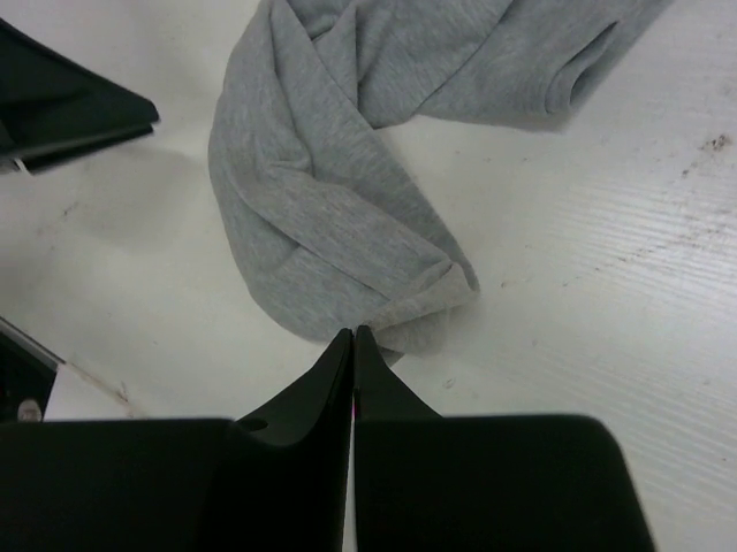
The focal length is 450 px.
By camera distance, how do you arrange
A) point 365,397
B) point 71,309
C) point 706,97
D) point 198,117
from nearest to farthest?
point 365,397 < point 706,97 < point 198,117 < point 71,309

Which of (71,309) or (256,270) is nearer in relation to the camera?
(256,270)

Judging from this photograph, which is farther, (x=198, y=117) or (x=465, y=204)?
(x=198, y=117)

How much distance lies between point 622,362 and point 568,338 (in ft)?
0.09

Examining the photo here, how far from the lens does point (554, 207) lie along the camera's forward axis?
23.3 centimetres

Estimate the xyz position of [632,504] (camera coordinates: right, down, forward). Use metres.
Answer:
(0.018, 0.015, 0.030)

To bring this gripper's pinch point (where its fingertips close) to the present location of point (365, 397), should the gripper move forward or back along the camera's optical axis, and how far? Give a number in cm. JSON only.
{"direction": "back", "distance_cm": 6.0}

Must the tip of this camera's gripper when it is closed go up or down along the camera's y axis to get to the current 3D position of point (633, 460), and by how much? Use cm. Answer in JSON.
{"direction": "down", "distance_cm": 6.4}

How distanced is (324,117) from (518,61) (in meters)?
0.11

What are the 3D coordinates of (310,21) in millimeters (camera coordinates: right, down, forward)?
(-37, -161, 279)

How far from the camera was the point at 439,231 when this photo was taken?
25.2 centimetres

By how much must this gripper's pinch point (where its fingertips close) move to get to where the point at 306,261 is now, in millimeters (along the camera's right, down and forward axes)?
(-30, -29, 102)

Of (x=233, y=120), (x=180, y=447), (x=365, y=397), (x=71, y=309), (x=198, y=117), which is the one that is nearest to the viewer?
(x=180, y=447)

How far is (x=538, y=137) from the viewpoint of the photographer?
24.0 cm

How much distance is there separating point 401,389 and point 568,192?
180 millimetres

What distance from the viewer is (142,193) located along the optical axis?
0.36m

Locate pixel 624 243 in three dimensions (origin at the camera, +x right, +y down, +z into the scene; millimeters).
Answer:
(123, -18, 218)

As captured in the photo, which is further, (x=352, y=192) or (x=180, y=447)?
(x=352, y=192)

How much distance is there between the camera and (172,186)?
347mm

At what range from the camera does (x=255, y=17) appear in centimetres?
28.5

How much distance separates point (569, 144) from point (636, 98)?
0.04 m

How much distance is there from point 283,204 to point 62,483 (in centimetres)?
22.5

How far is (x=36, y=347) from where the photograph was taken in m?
0.39

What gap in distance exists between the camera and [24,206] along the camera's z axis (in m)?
0.42

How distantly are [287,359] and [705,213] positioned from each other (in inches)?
9.33

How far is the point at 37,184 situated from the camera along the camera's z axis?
419 millimetres

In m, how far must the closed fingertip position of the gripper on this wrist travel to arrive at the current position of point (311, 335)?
0.12
